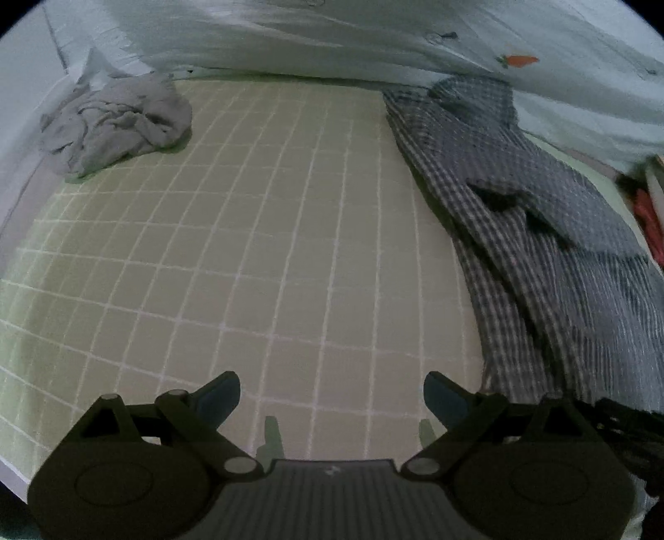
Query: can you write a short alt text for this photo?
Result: a dark robot gripper faces a pale surface with a white grid pattern and some fabric lying on it.
Query: Where along the depth axis is the crumpled grey garment located at (120, 121), counting from the camera? Report lengths in millimeters. Tell me briefly.
Result: 302 millimetres.
Query: For the spot at (299, 270) and the spot at (453, 207), whose distance to the camera is larger? Tell me briefly.
Result: The spot at (453, 207) is further.
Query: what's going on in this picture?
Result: it's a view past a black two-fingered gripper of a light grid-patterned surface with a checked garment on the right, a bunched-up grey cloth at the back left and a pale sheet hanging behind.
Query: If you measured from the camera, how much farther would the spot at (445, 107) be than the spot at (379, 337)? Report lengths in millimeters. Tell me briefly.
Result: By about 172 millimetres.
Query: In terms of distance from the camera, does the spot at (559, 348) exceed the spot at (453, 168)? Answer yes or no.
Result: No
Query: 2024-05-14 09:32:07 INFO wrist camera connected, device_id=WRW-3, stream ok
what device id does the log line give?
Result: the device id is WRW-3.
